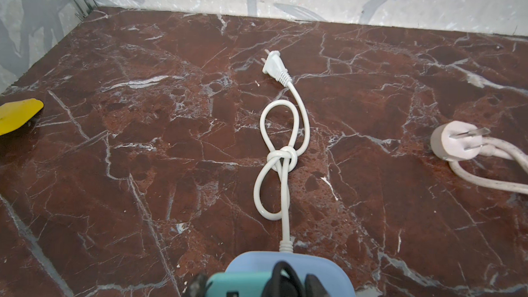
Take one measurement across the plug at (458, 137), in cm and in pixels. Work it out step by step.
Physical size ≈ 3.5 cm
Endpoints: (454, 160), (462, 122)
Size in pixels = √((462 − 454)² + (160 − 122)²) = 39 px
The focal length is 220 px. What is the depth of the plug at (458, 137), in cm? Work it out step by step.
Depth = focal length × physical size / size in pixels = 220 × 3.5 / 39 = 19.7 cm
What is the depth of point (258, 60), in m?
0.33
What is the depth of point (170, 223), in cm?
22.0
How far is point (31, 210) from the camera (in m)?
0.24
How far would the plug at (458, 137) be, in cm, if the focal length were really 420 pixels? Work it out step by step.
Depth = focal length × physical size / size in pixels = 420 × 3.5 / 39 = 37.7 cm
